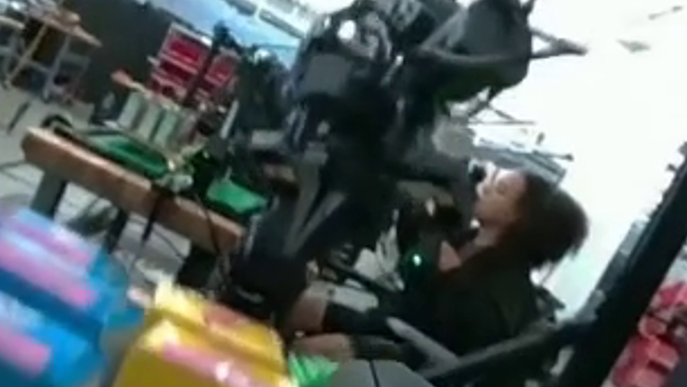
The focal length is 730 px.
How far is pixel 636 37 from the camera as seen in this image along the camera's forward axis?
453.1cm

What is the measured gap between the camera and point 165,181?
6.095 feet

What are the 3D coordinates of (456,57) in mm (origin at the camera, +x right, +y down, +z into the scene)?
(76, -92, 517)

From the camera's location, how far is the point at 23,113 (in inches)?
190.62

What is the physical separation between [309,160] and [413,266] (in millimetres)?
1586

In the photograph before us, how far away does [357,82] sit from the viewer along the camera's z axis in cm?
50.8

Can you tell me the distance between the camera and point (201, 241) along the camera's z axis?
1799mm

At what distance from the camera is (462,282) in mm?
2057

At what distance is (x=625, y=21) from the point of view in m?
4.517

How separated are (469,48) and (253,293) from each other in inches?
14.05

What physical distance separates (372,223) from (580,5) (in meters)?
4.430

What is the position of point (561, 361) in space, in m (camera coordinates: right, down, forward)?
(0.240, 0.186, 0.800)

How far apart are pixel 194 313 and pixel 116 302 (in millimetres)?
56

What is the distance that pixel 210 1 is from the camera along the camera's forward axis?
15.530ft

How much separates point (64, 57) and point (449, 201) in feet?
15.822

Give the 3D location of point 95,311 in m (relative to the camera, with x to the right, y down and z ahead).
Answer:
(-0.099, 0.047, 0.285)

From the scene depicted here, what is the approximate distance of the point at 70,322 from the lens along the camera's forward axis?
11.02 inches

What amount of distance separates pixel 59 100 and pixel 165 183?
10.953 feet

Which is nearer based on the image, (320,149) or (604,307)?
(320,149)
